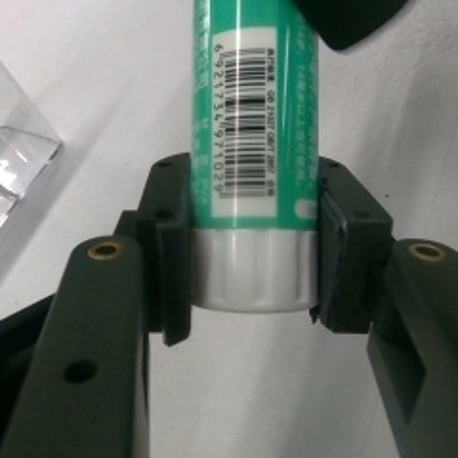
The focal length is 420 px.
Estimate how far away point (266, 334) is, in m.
0.157
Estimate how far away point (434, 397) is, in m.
0.061
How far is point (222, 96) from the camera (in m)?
0.092
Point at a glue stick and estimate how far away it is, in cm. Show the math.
Location: (252, 157)
Edges: (191, 156), (315, 156)
Apparent size = 315 - 191 = 124 px
Real size ≈ 2.9 cm
Depth = focal length · real size / apparent size = 420 · 2.9 / 124 = 9.8 cm
